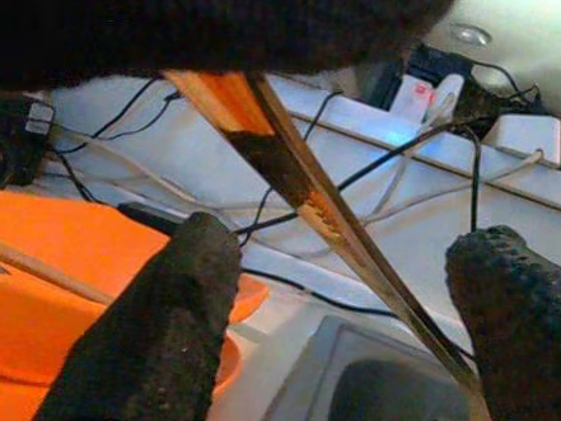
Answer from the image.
Operator: Please report the distance between the lens and pixel column 121, row 234.
Robot: 34.4 cm from the camera.
Operator: What is the depth value of pixel column 326, row 111?
Robot: Looks like 59.2 cm.
Operator: Check which of pixel column 459, row 293 and pixel column 434, row 187 is farther from the camera.
Robot: I think pixel column 434, row 187.
Operator: I need to know: is pixel column 29, row 159 over 150 cm from the camera? Yes or no?
Robot: No.
Operator: what depth is pixel column 249, row 213 at
Robot: It's 61.5 cm away.
